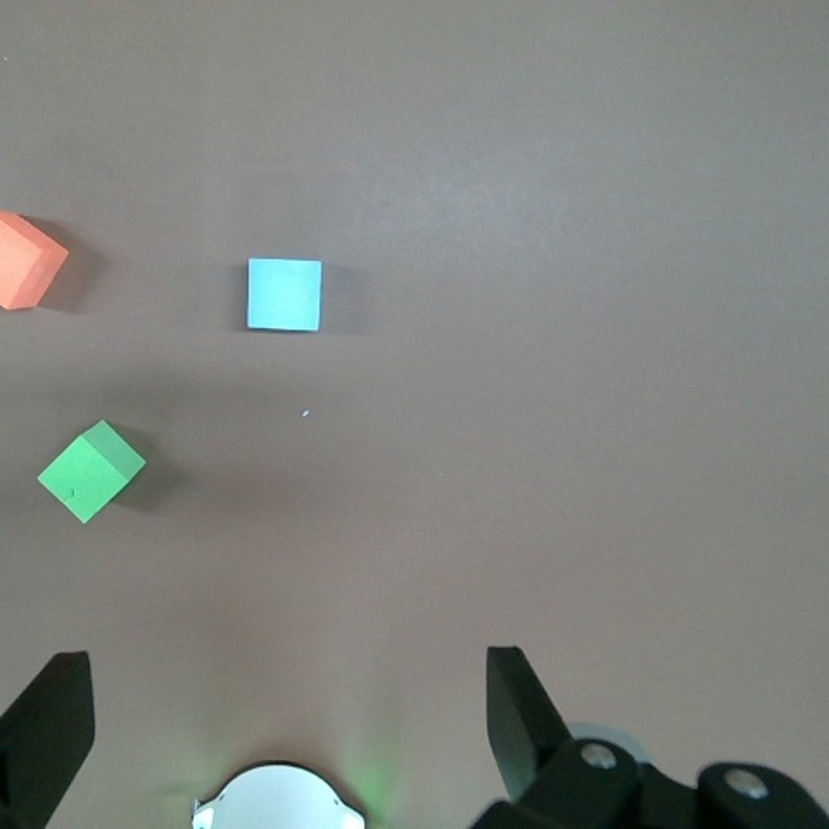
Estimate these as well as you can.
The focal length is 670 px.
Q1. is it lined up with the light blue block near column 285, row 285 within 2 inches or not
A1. no

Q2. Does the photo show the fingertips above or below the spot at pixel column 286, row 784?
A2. The fingertips appear above the spot at pixel column 286, row 784 in the photo.

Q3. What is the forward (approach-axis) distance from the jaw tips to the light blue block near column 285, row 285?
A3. It's 16.5 inches.

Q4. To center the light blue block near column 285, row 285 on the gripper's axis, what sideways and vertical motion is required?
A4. It's 1.0 inches left and 4.8 inches up.

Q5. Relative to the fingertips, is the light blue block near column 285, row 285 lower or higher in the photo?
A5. The light blue block near column 285, row 285 is higher in the photo.

